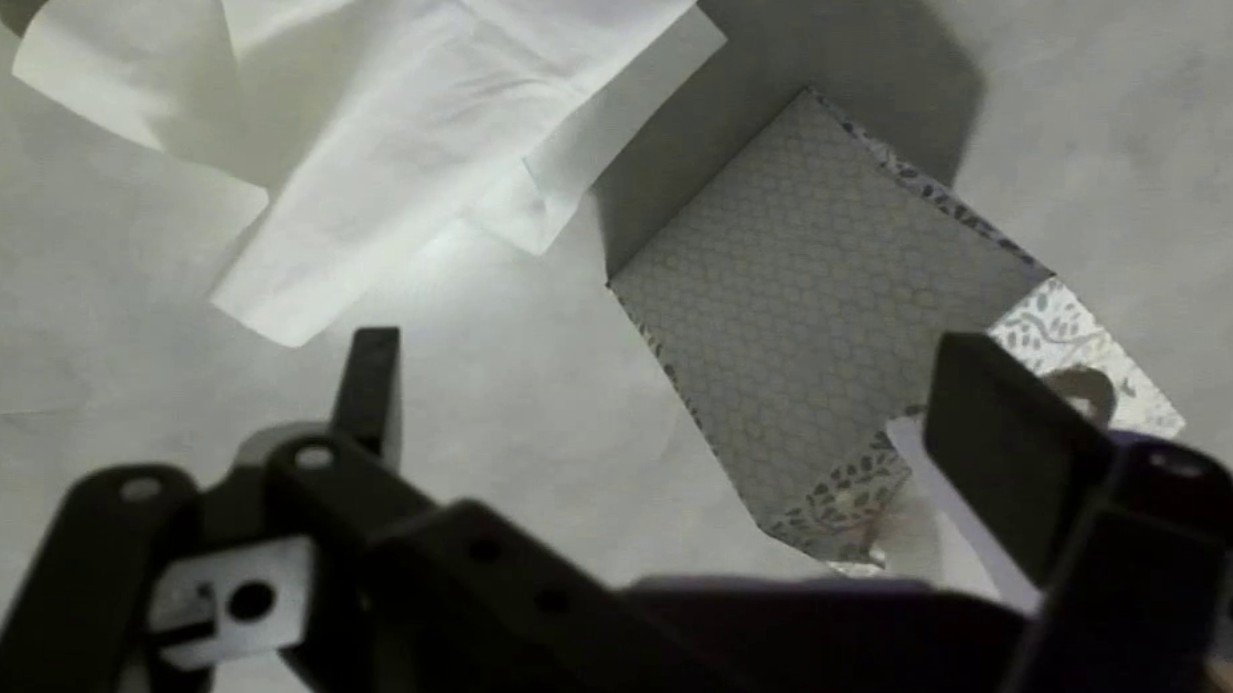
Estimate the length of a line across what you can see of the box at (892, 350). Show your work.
Real size ~ 11.1 cm
Endpoints: (738, 493), (1010, 241)
Size in pixels = sqrt((1010 - 738)**2 + (493 - 241)**2) = 371 px
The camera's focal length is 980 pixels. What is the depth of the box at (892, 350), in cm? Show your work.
Distance from the camera = focal length * real size / size in pixels = 980 * 11.1 / 371 = 29.3 cm
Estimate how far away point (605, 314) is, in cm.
41.1
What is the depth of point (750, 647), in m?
0.09
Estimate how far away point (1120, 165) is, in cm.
44.0
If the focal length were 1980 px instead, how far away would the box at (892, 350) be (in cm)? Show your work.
Distance from the camera = focal length * real size / size in pixels = 1980 * 11.1 / 371 = 59.2 cm
